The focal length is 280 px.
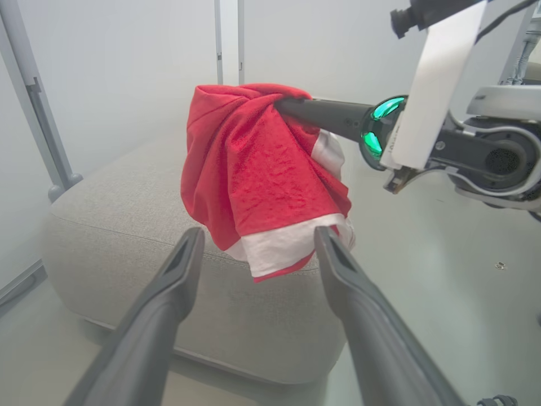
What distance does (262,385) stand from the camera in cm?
54.5

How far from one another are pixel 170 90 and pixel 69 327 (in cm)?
95.0

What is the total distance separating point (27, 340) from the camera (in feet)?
1.946

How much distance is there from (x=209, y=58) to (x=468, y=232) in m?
1.422

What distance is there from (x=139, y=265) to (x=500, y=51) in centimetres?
157.1

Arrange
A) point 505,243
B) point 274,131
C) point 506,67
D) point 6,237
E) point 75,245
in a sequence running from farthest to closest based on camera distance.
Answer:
point 506,67 → point 505,243 → point 6,237 → point 75,245 → point 274,131

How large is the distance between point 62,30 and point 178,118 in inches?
23.56

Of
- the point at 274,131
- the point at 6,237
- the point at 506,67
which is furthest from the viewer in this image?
the point at 506,67

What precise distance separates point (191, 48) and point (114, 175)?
977 millimetres

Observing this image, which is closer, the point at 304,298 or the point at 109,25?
the point at 304,298

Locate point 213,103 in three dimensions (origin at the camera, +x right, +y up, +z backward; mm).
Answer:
(-45, 79, -221)

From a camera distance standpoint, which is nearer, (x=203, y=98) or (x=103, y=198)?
(x=203, y=98)

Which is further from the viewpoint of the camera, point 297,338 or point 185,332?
point 185,332

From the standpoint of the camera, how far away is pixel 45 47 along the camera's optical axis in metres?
0.650

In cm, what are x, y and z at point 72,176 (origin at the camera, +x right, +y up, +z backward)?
(-57.8, 7.9, -78.4)

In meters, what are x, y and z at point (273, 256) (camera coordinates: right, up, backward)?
(0.002, -0.040, -0.206)

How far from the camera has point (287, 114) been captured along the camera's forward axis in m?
0.223

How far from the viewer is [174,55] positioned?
1.148 m

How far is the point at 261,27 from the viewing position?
53.47 inches

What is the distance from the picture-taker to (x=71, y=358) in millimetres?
566

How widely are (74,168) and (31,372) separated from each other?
0.532 m

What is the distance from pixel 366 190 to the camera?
1.288m

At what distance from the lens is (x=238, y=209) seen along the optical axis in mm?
216
